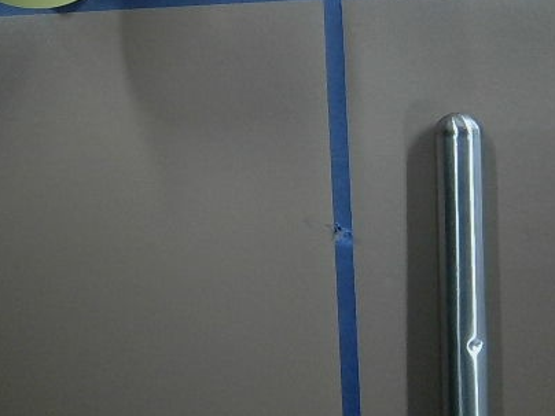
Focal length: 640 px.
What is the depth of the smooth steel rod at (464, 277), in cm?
32.0
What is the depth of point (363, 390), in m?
0.349
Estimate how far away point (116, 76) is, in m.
0.350
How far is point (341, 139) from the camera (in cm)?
34.7
